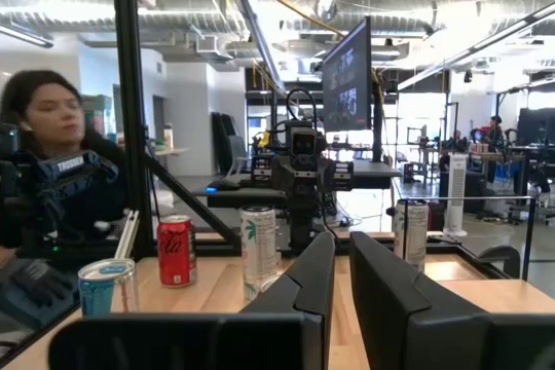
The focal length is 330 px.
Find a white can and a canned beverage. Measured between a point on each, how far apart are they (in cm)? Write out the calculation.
White can: at (410, 234), depth: about 53.1 cm
Canned beverage: at (177, 258), depth: about 58.4 cm
Difference in the image plane: about 39.7 cm
Depth difference = 58.4 - 53.1 = 5.3 cm
Straight-line distance = sqrt(difference in the image plane^2 + depth difference^2) = sqrt(39.7^2 + 5.3^2) = 40.1 cm
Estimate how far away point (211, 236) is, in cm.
82.8
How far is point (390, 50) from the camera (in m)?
4.993
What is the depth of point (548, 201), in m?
4.679
